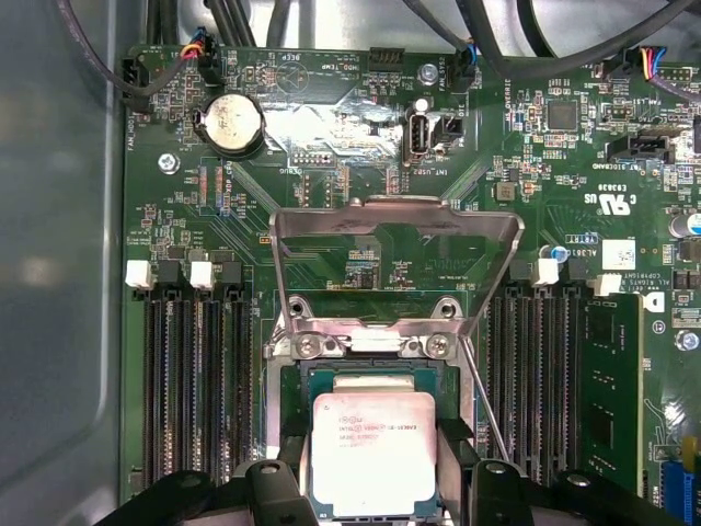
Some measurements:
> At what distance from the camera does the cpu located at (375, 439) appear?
5.9 inches, roughly.
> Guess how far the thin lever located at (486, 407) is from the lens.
About 6.3 inches.
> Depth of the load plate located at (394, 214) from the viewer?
About 6.3 inches from the camera.
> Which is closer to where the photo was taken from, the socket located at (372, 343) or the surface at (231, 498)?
The surface at (231, 498) is closer.
